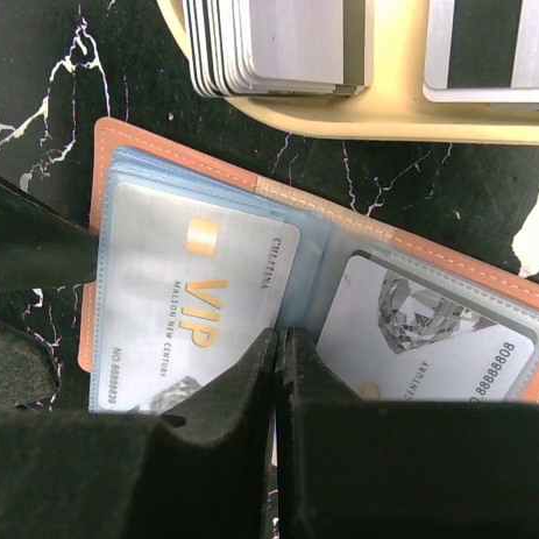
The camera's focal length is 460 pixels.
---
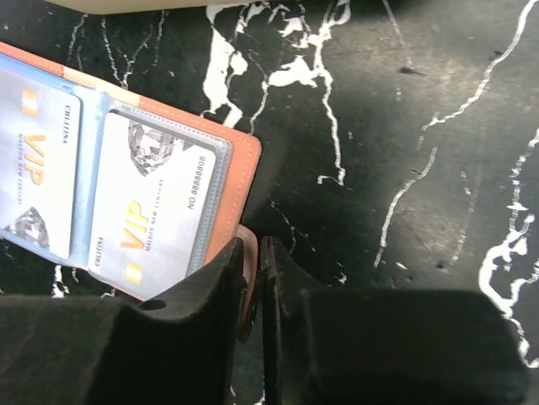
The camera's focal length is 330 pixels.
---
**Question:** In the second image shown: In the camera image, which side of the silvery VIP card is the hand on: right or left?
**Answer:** right

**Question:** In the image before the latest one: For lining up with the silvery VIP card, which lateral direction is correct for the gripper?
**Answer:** right

